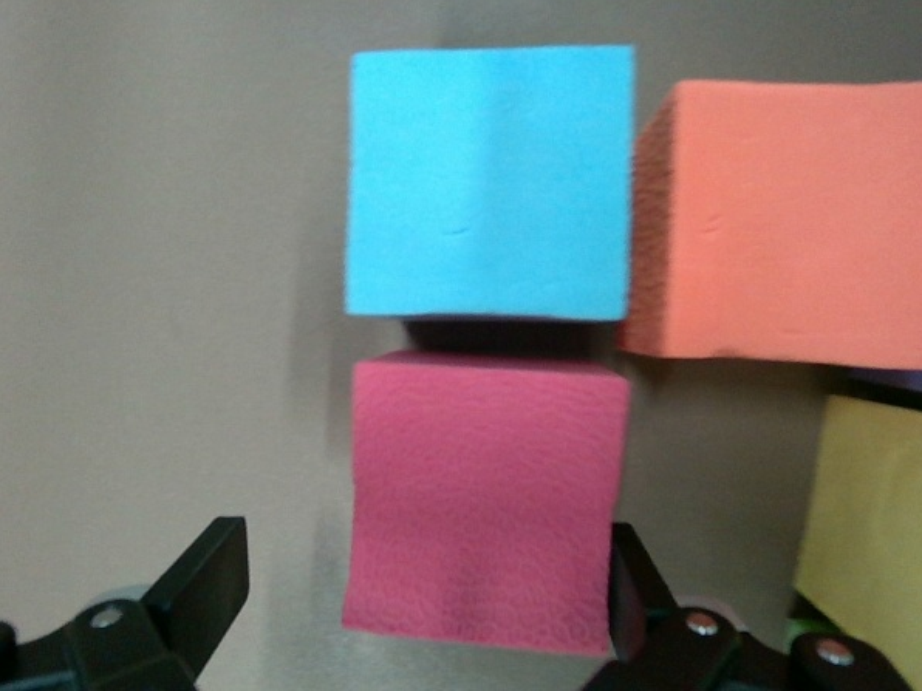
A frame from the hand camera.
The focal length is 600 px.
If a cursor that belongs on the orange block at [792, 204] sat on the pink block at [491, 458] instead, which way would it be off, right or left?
Left.

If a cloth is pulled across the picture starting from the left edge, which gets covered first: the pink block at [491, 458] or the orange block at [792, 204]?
The pink block.

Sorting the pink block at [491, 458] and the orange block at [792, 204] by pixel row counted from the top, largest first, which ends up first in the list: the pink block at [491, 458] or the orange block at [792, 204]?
The pink block.

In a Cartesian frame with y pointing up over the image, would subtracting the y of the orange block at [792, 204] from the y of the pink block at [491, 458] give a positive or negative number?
Negative.

